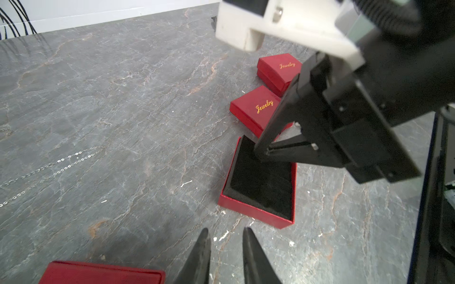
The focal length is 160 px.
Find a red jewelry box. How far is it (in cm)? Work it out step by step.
Position in the image: (261, 197)
Edges: (229, 169), (294, 195)
Size in pixels = sqrt((294 - 229)**2 + (195 - 169)**2) = 70 px
True size ~ 7.7 cm
Distance from the camera = focal length * true size / size in pixels = 160 * 7.7 / 70 = 17.6 cm
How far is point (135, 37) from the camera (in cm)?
37.8
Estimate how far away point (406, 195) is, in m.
0.240
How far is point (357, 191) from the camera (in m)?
0.232
